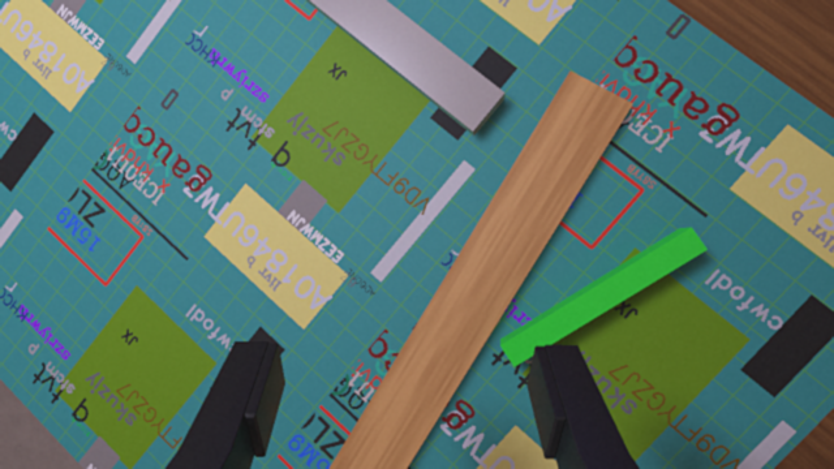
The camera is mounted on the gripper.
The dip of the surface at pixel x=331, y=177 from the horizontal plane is 0 deg.
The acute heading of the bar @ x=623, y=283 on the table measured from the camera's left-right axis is 33 deg.
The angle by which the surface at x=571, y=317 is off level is 0 deg.
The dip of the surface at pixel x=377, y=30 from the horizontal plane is 0 deg.
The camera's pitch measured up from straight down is 10 deg.
